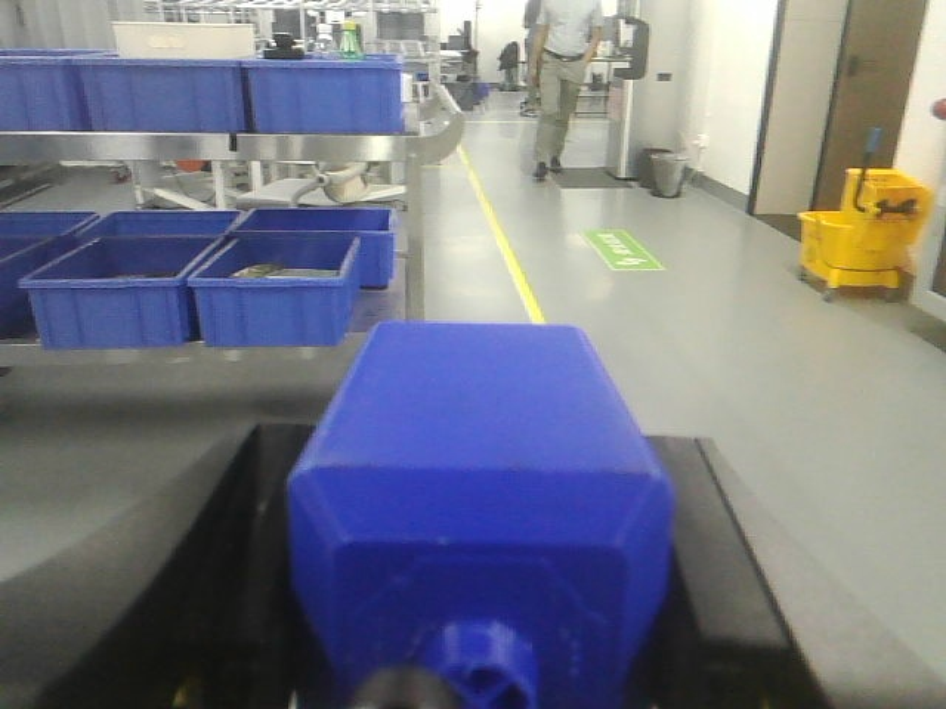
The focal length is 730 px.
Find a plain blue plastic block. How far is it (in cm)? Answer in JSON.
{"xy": [481, 495], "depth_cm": 7.6}
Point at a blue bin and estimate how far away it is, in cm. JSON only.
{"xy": [244, 310], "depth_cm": 165.8}
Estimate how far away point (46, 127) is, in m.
1.60
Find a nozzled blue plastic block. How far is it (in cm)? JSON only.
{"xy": [370, 220], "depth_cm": 227.9}
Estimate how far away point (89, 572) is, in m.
0.07
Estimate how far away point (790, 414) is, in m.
2.22
